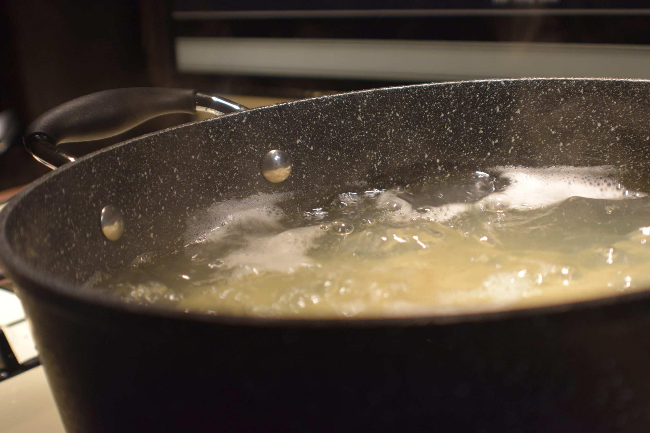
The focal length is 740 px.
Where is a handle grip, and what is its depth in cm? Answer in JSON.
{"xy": [111, 116], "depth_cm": 34.9}
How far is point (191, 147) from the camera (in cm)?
31.5
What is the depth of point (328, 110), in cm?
34.8
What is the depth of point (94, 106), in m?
0.35
